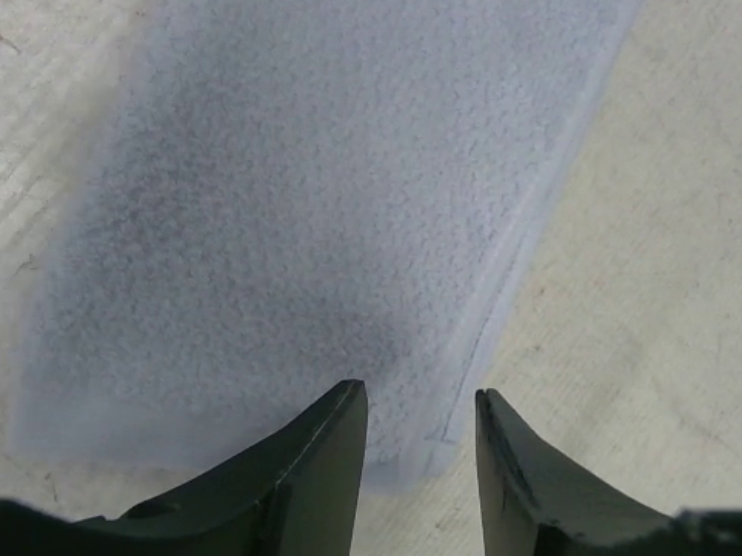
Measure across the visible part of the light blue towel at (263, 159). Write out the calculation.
True span: about 12.1 cm
Opposite edges: (123, 91), (518, 283)
Apparent span = sqrt((518 - 123)^2 + (283 - 91)^2) = 439 px
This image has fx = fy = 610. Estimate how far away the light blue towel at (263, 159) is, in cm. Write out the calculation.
Depth = focal length * true span / apparent span = 610 * 12.1 / 439 = 16.8 cm
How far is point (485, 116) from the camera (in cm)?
17.6
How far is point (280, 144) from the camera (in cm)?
15.2
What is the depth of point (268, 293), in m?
0.16
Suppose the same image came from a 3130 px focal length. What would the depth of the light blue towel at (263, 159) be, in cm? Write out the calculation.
Depth = focal length * true span / apparent span = 3130 * 12.1 / 439 = 86.3 cm
